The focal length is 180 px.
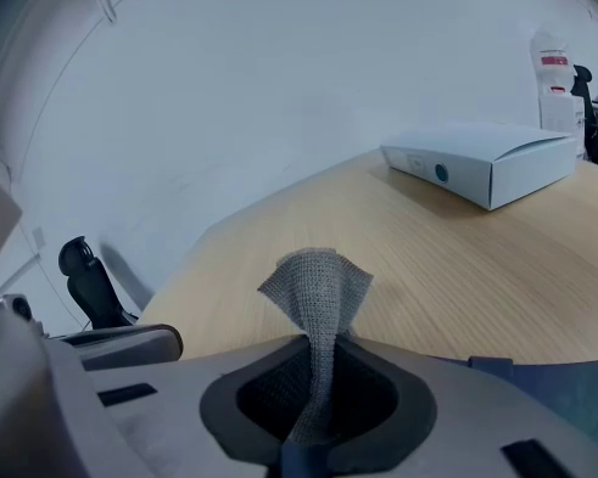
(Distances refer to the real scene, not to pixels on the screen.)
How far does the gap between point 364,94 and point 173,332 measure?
920mm

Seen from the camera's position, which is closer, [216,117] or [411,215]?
[411,215]

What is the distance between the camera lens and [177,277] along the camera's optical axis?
45.4 centimetres

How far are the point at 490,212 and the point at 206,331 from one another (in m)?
0.379

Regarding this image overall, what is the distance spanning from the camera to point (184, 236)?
0.937 metres

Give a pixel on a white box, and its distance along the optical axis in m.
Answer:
(486, 163), 0.125 m

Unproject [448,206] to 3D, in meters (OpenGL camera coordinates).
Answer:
(0.194, 0.046, -0.194)

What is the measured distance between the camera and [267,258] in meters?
0.303

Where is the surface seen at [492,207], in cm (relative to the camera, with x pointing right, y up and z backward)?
(21.4, 3.9, -14.1)

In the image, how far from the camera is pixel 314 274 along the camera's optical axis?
0.104 meters

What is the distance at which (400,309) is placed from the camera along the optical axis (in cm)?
12.5

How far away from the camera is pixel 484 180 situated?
0.136m

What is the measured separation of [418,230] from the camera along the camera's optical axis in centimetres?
18.8

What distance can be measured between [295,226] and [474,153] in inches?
11.99

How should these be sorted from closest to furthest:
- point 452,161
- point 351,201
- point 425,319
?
point 425,319 → point 452,161 → point 351,201

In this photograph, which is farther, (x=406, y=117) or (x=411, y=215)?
(x=406, y=117)

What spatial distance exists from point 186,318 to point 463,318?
0.347 meters

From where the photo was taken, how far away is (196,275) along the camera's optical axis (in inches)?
15.66
